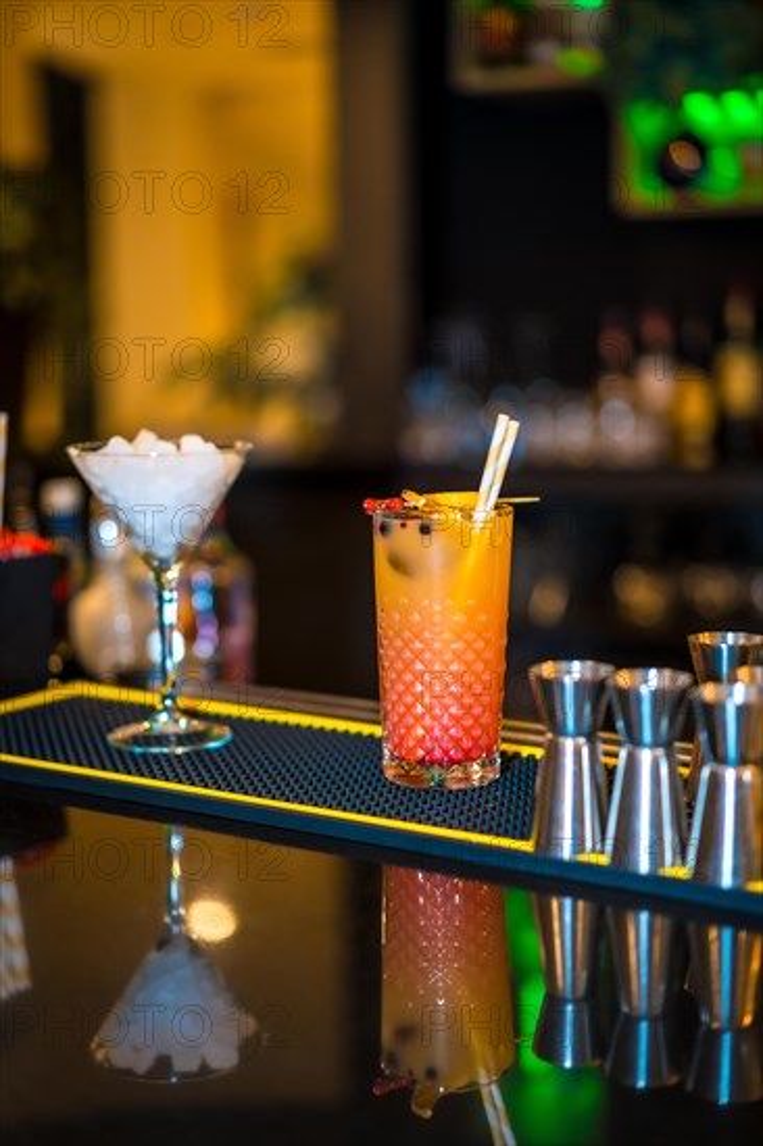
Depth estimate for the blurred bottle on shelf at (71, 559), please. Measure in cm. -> 168.6 cm.
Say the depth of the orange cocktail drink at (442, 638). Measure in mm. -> 1223 mm.
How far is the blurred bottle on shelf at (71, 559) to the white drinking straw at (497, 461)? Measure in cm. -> 56.0 cm.
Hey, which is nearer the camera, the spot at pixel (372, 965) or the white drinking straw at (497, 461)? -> The spot at pixel (372, 965).
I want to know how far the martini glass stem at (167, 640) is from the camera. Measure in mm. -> 1381 mm.
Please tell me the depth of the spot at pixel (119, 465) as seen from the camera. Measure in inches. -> 53.1 in.
